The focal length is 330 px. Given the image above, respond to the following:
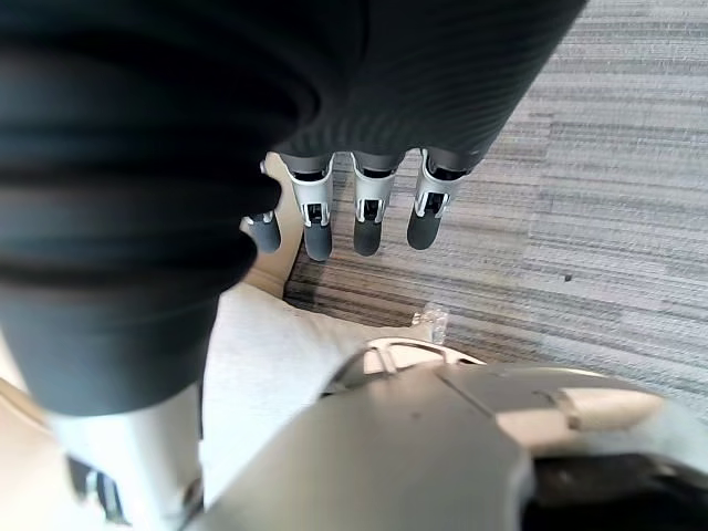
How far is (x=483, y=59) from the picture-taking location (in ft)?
0.212

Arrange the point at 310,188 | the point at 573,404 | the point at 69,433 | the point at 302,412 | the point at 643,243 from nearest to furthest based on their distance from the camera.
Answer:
1. the point at 69,433
2. the point at 573,404
3. the point at 302,412
4. the point at 310,188
5. the point at 643,243

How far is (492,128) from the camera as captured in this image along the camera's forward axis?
8.8cm

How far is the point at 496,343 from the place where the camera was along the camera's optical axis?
0.524 m

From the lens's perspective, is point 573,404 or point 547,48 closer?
point 547,48

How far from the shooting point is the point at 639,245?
0.478 metres

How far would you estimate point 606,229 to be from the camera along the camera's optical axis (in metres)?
0.494

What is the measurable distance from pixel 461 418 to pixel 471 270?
0.486 m

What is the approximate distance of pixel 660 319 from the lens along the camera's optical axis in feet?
1.512

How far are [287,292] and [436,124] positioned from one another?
59.5cm

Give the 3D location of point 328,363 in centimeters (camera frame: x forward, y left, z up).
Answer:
(41.5, 2.1, -10.4)

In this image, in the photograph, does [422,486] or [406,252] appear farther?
[406,252]

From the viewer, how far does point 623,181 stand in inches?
19.41

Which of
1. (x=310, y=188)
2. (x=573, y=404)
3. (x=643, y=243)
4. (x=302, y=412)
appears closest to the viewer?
(x=573, y=404)

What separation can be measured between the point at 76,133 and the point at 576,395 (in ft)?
0.410

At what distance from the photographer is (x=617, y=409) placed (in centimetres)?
9.1

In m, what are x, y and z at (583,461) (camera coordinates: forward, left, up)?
(0.083, -0.059, -0.045)

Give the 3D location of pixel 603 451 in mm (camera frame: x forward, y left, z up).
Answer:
(84, -65, -43)

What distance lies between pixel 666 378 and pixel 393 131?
58.5 cm

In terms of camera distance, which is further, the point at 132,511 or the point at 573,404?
the point at 573,404

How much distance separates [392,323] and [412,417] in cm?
48.5

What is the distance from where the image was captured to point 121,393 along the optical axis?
61 millimetres

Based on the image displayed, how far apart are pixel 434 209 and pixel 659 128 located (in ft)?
1.849
